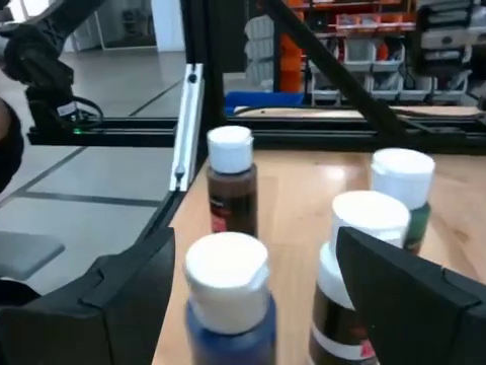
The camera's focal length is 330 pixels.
With scissors working up from the picture's bottom, which of the white cap at 227,265 or the brown bottle at 232,170 do they reach first? -> the white cap
If the white cap at 227,265 and the brown bottle at 232,170 swapped places, would the white cap at 227,265 look bigger to the camera afterward? -> no
In a re-render with exponential distance fog, which would show weaker contrast, the brown bottle at 232,170 or the white cap at 227,265? -> the brown bottle
